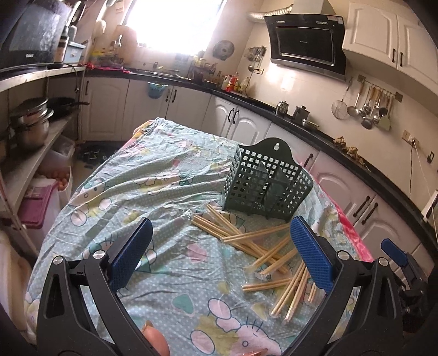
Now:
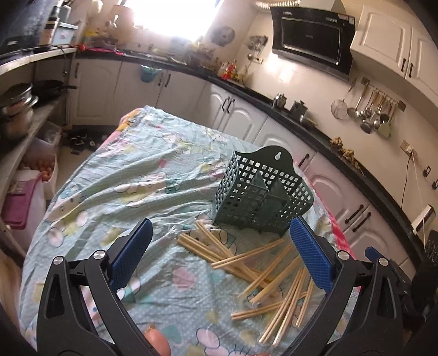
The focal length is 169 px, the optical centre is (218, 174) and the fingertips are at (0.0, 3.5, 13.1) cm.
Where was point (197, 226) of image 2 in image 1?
[209, 209]
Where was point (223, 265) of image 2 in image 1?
[233, 240]
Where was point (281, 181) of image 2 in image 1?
[282, 171]
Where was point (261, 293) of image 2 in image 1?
[270, 267]
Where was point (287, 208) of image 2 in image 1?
[289, 192]
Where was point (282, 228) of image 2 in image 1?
[287, 214]
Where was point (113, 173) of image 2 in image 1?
[132, 169]
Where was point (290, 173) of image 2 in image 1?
[290, 163]
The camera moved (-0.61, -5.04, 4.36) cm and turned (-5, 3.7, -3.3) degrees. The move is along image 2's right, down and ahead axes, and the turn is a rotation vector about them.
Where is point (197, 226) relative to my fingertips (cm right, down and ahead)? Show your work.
In image 1: (209, 209)
Lens distortion: small
Corrected for the turn = (209, 209) rotated by (5, -3.7, 3.3) degrees = (197, 193)
Disparity in y = 193 − 226 = -33 px
Pixels from centre = 193 − 174 = 19 px
Depth = (focal length × move down − pixels from centre × move ahead) ÷ disparity = (169 × (-5.04) − 19 × 4.36) ÷ (-33) = (-851.76 − 82.84) ÷ (-33) = -934.6 ÷ (-33) = 28.3 cm
Right of the camera ≈ -3.7 cm
Down from the camera ≈ 9.1 cm
From the fingertips = (right, down, depth) − fingertips = (-3.7, 9.1, 28.3) − (0.0, 3.5, 13.1) = (-3.7, 5.6, 15.2) cm
Between the fingers? no
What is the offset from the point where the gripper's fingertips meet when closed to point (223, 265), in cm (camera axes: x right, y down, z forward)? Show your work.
In image 1: (233, 240)
Lens distortion: too large to triangulate
Depth by eye ≈ 22.5 cm
Right of the camera ≈ 0.7 cm
Down from the camera ≈ 13.5 cm
From the fingertips = (right, down, depth) − fingertips = (0.7, 13.5, 22.5) − (0.0, 3.5, 13.1) = (0.7, 10.0, 9.4) cm
Between the fingers? no
